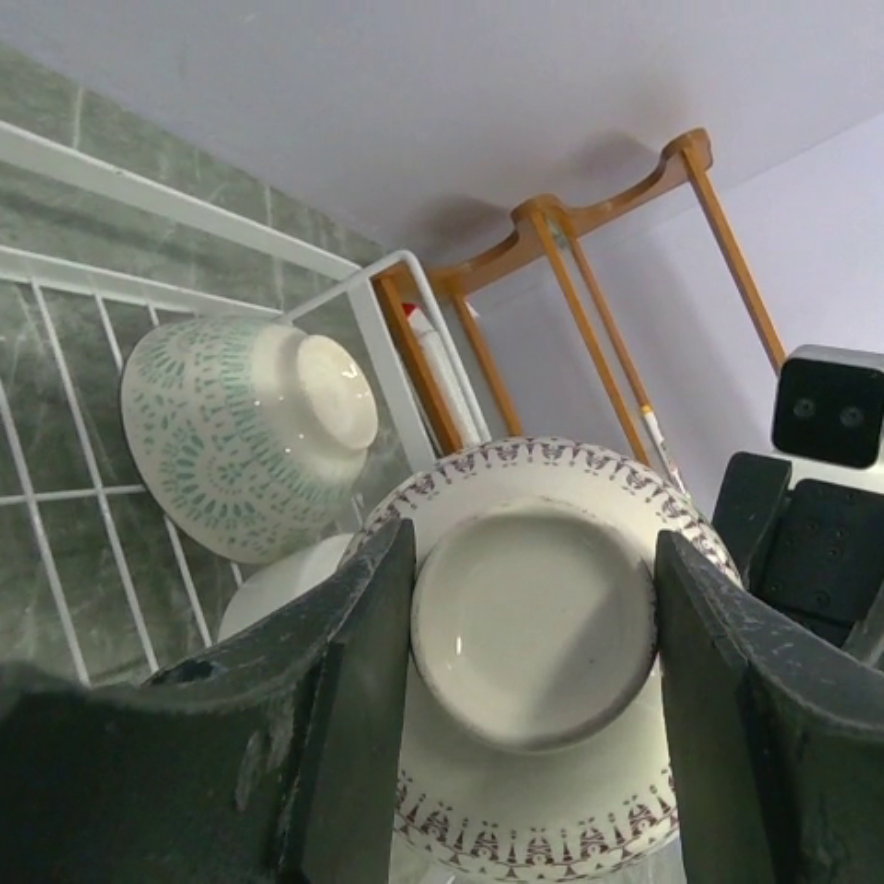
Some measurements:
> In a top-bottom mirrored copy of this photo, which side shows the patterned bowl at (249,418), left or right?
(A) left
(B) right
(A)
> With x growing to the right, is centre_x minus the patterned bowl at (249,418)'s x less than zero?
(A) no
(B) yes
(A)
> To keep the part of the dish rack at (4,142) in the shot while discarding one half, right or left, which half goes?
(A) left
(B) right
(B)
